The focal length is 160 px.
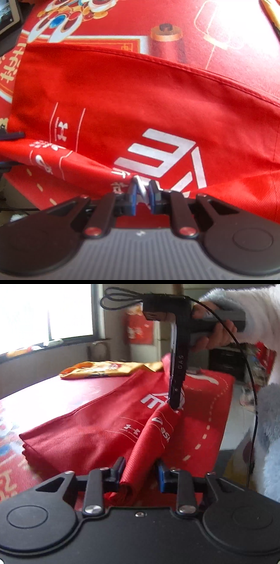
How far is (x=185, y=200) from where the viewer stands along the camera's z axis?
81mm

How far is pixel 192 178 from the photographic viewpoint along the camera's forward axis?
147 millimetres

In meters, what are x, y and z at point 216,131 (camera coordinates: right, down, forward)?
(0.077, -0.009, 0.147)

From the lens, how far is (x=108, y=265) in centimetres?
3.5

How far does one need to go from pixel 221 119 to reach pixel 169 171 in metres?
0.08

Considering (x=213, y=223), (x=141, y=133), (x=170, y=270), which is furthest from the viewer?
(x=141, y=133)

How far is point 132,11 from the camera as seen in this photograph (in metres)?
0.17

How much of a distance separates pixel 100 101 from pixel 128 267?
14.1cm

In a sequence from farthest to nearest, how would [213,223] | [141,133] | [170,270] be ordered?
1. [141,133]
2. [213,223]
3. [170,270]

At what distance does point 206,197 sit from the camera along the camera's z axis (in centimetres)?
8.2

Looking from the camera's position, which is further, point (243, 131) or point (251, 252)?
point (243, 131)

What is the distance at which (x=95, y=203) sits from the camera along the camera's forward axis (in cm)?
8.1

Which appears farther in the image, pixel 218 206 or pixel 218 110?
pixel 218 110

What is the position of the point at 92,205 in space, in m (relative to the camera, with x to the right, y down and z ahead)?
(-0.026, 0.035, 0.079)

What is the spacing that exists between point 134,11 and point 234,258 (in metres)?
0.25

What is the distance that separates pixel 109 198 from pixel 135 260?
0.05 m

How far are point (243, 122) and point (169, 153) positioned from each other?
9.0cm

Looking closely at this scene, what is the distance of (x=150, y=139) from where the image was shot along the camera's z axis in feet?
0.48

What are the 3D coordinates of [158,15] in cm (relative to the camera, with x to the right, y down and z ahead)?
(2.4, -16.5, 16.2)

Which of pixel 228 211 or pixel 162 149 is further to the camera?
pixel 162 149

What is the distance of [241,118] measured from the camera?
14.6 centimetres

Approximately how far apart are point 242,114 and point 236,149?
0.04 meters

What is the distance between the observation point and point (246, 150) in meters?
0.14
